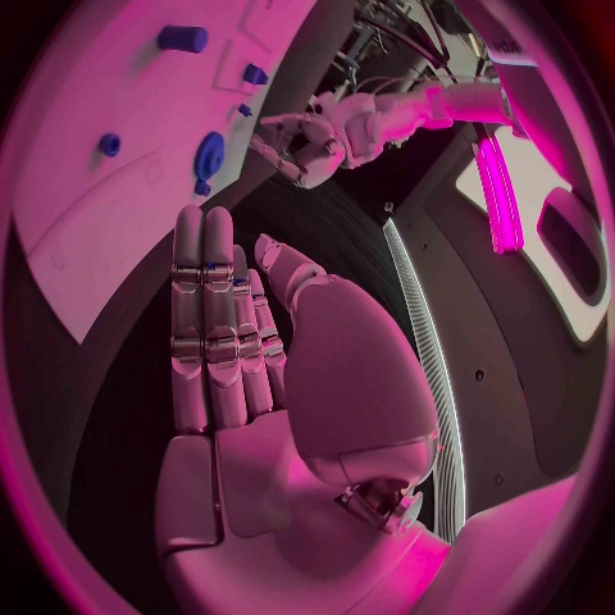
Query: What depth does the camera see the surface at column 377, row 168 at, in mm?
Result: Roughly 2357mm.
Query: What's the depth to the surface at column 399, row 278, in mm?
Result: 2210mm or so.
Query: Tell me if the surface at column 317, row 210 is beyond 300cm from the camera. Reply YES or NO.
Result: NO.
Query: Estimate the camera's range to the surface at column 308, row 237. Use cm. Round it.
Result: Somewhere near 120cm.
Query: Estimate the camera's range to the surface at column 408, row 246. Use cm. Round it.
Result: 221cm from the camera.
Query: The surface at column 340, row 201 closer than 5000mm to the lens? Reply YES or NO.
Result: YES.
